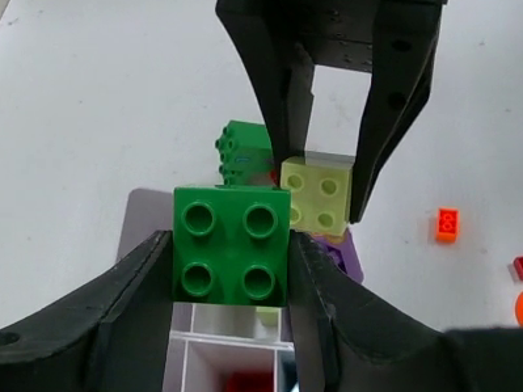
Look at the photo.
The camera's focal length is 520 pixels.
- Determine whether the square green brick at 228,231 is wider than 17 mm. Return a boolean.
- true
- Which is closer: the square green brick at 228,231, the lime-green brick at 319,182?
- the square green brick
